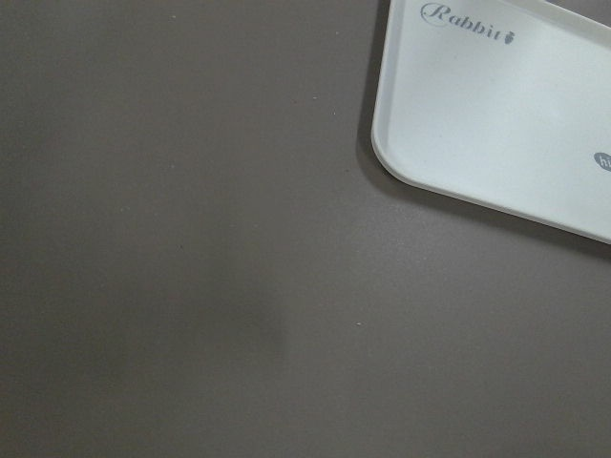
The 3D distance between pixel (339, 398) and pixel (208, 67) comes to 8.8 in.
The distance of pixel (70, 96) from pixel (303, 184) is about 5.9 in.
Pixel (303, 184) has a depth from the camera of 11.1 in.
